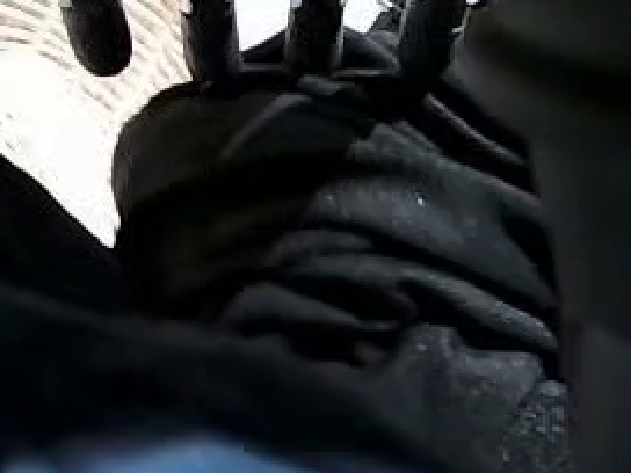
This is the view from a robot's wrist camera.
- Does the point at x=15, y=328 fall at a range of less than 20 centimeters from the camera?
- Yep.
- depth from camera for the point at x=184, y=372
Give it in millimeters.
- 87 millimeters.
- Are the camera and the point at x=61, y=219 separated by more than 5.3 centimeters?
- Yep.
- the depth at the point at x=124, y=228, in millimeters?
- 143 millimeters.
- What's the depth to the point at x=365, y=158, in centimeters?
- 14.3 centimeters.
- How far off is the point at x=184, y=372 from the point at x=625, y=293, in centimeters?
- 4.8 centimeters.
